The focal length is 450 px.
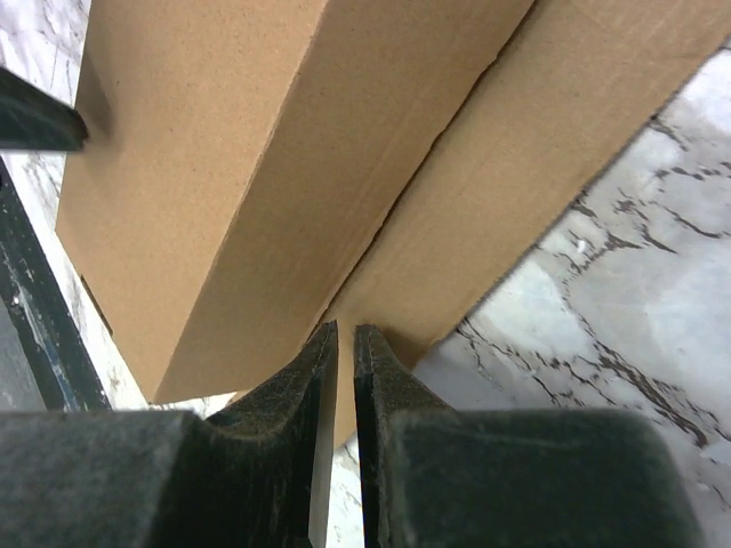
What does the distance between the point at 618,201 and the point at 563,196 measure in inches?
0.48

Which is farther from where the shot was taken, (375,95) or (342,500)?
(342,500)

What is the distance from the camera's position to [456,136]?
125 mm

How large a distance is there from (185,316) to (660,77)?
0.427ft

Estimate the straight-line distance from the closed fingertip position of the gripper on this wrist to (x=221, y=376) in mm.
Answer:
47

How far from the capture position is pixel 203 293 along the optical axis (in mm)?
122

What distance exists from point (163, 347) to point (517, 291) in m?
0.106

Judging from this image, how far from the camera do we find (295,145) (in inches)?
3.94

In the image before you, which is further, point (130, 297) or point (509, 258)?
point (130, 297)

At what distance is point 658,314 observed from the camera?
103 mm

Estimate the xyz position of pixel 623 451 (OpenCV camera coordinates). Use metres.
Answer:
(0.019, 0.013, 0.032)

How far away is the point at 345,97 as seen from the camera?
97 millimetres

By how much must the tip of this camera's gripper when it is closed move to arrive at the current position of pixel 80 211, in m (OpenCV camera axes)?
(-0.098, -0.042, 0.014)

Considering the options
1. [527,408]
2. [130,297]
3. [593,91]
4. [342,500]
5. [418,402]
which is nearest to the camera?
[418,402]

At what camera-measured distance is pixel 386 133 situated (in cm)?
11.1

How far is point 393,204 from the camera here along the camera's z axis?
140 millimetres

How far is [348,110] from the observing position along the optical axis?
0.327 feet

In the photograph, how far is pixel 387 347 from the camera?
0.390ft

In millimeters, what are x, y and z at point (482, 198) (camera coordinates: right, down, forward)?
(32, -21, 124)

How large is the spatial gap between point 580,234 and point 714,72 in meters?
0.041

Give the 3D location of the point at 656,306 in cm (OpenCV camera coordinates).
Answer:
(6.7, 0.7, 10.3)

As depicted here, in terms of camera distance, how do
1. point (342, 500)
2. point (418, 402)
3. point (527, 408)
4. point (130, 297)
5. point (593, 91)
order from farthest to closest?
point (342, 500), point (130, 297), point (527, 408), point (593, 91), point (418, 402)

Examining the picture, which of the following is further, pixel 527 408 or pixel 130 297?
pixel 130 297

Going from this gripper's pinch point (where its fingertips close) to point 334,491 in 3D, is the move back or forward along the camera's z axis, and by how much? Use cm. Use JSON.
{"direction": "forward", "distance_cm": 3.4}

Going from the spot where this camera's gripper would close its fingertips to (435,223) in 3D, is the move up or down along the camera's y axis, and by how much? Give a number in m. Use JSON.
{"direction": "up", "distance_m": 0.034}

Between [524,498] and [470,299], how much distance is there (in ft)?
0.338
